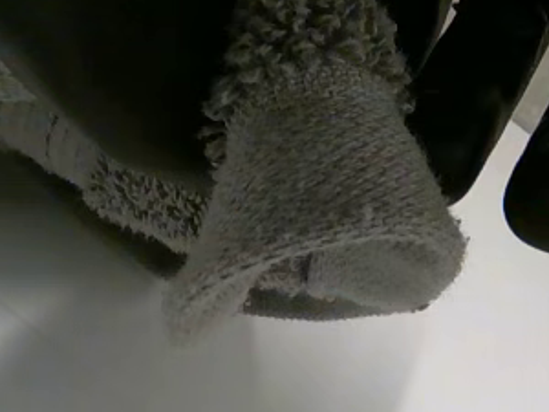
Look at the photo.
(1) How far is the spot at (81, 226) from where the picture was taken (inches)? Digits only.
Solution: 8.5
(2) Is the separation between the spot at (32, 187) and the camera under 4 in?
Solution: No.
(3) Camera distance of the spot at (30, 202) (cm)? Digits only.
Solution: 21.3
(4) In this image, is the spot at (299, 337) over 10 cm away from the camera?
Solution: Yes.
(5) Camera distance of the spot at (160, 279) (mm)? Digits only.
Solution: 218
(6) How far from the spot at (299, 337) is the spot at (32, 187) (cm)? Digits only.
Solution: 9.5
